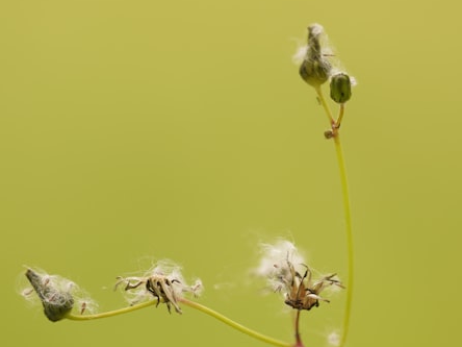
What's the distance to the slender stalk at 350,246 from the camera position?
Answer: approximately 20 cm
What distance separates the green seed pod at 314,59 from the camera?
Answer: approximately 22 cm
How far is the slender stalk at 350,246 away from the green seed pod at 314,59?
Answer: approximately 4 cm
